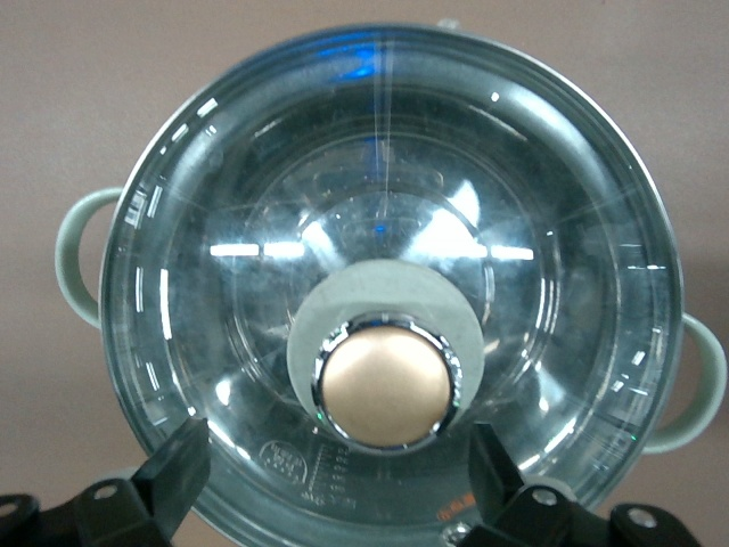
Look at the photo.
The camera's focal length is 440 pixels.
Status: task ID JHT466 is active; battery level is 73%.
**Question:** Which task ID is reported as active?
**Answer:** The active task ID is JHT466.

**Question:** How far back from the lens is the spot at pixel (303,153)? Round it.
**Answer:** 20 cm

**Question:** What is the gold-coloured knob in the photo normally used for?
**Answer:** Lifting a lid by hand

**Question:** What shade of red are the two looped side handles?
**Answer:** The side handles are not red; they are a pale greyish green.

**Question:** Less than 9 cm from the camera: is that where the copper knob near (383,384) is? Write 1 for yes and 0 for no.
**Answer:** 0

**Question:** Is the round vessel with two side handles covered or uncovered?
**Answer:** The vessel is covered with a transparent lid.

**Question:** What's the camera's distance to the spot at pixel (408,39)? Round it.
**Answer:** 17 cm

